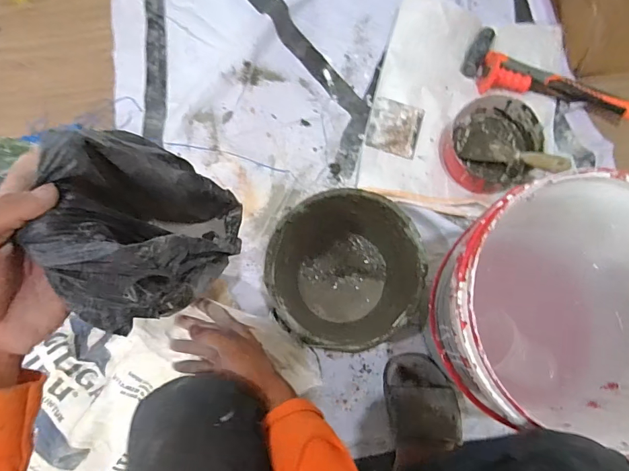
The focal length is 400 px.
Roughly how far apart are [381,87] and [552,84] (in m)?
0.37

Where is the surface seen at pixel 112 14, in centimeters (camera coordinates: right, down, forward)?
(-46.0, -50.4, 101.1)

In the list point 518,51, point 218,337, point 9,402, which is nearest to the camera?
point 9,402

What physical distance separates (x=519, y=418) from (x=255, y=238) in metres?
0.59

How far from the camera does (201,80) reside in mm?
934

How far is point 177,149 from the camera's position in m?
0.90

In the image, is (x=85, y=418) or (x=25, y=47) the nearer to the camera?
(x=85, y=418)

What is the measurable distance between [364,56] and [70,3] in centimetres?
70.9

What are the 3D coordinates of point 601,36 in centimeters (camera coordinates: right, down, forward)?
(58.8, -40.4, 81.0)

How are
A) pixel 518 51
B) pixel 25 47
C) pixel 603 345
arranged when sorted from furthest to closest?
pixel 25 47
pixel 518 51
pixel 603 345

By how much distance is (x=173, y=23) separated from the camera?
3.250ft

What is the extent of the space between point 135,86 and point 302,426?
849 millimetres

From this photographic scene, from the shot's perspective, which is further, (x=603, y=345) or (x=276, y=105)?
(x=276, y=105)

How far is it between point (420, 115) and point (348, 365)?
54.1cm

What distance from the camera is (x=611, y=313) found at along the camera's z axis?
581 millimetres

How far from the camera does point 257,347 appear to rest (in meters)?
0.48

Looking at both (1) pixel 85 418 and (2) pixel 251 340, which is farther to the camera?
(1) pixel 85 418

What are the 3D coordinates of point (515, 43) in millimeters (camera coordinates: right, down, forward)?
(448, -422, 891)

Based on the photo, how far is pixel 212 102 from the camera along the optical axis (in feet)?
3.03

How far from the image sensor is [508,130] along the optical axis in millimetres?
830

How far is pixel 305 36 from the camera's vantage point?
37.58 inches

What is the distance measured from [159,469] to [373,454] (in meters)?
0.47

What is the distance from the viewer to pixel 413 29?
2.906 ft
